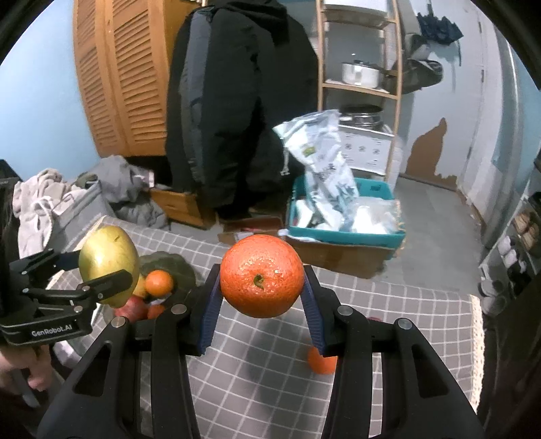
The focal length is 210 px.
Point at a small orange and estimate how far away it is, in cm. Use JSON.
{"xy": [158, 282], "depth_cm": 38.1}
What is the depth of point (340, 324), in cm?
6.7
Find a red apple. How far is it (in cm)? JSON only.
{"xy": [134, 310], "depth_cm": 32.0}
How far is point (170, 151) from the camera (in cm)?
68.8
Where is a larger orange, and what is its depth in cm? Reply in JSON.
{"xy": [262, 272], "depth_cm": 8.9}
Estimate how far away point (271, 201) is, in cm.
101.4
